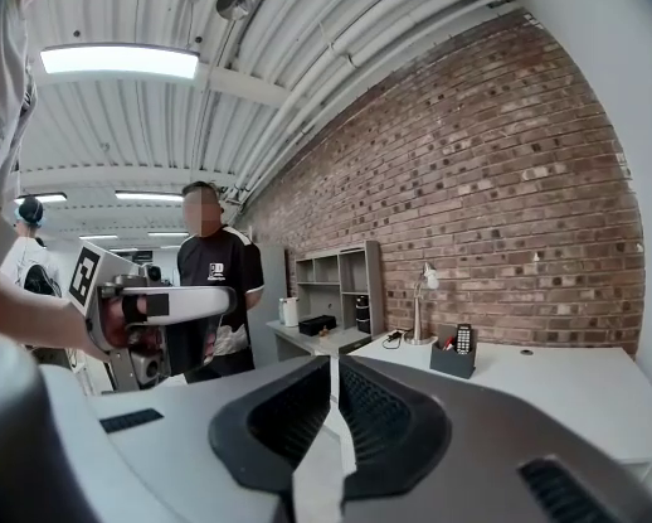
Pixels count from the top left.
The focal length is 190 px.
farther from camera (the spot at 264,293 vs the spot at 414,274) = spot at 264,293
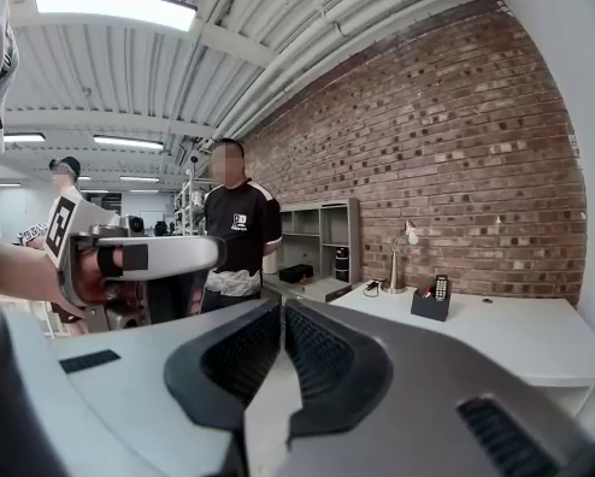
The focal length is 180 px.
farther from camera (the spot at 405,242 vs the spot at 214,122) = spot at 214,122
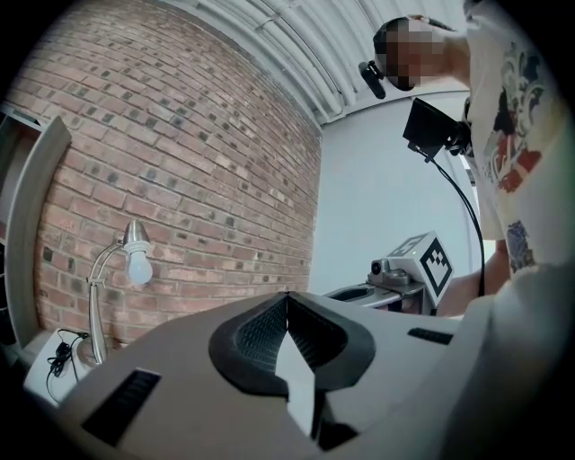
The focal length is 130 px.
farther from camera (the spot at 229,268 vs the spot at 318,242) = spot at 318,242
